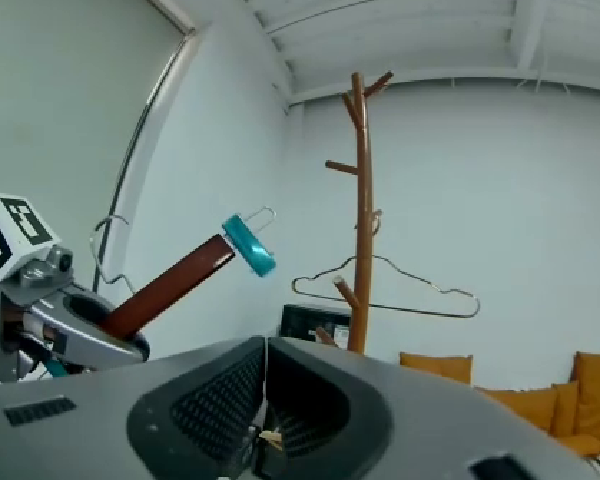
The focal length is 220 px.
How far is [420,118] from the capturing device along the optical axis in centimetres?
144.6

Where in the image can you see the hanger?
(178,277)

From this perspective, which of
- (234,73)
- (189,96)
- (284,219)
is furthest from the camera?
(284,219)

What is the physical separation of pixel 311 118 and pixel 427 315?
5.885 feet

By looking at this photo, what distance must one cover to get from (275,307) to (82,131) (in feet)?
5.18

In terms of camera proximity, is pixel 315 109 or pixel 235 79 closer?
pixel 235 79

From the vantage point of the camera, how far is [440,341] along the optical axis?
1120 mm

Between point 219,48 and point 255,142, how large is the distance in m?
0.67

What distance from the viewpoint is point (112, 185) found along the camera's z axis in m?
0.74

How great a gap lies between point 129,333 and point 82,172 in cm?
95.9

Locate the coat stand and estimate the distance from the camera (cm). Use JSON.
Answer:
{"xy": [361, 217], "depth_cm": 43.7}

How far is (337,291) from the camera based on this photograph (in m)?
1.43

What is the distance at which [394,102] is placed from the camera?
1.55 m

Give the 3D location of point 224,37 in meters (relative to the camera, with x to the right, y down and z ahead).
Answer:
(-0.435, -1.305, 1.020)

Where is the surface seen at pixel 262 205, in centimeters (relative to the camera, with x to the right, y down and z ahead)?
(-25.6, -24.1, 147.8)

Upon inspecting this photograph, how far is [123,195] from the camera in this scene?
2.484 ft

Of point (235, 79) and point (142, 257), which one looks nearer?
point (142, 257)

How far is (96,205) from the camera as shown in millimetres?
682

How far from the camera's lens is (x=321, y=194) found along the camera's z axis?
1631mm
